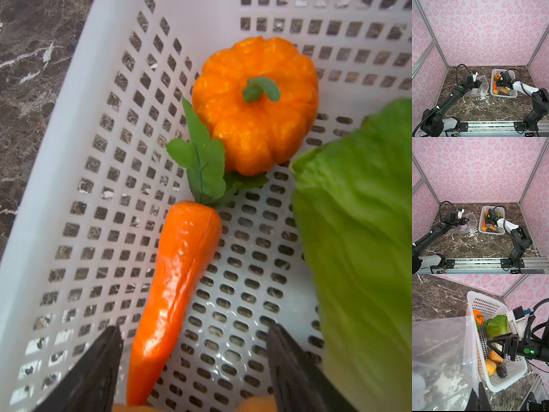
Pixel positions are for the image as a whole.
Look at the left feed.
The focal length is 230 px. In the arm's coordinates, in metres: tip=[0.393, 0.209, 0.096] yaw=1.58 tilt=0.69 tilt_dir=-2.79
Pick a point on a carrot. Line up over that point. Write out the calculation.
Carrot: pixel (182, 271)
Spot straight below the gripper: (218, 299)
Offset right in the picture ~ -0.018 m
Offset up in the picture ~ 0.021 m
Picture right, in the arm's axes = (cos(yaw), sin(yaw)) = (cos(1.58), sin(1.58)) = (-0.009, 1.000)
Picture up, in the arm's axes = (-sin(yaw), cos(yaw)) = (-1.000, -0.009)
Move = offset right * picture right + offset up * picture up = -0.018 * (-0.009, 1.000) + 0.021 * (-1.000, -0.009) = (-0.021, -0.018) m
Target = tip + move = (0.393, 0.209) + (-0.021, -0.018) = (0.372, 0.191) m
Distance to move = sqrt((-0.021)**2 + (-0.018)**2) = 0.028 m
Already lined up (within 0.02 m)? 0.028 >= 0.02, so no
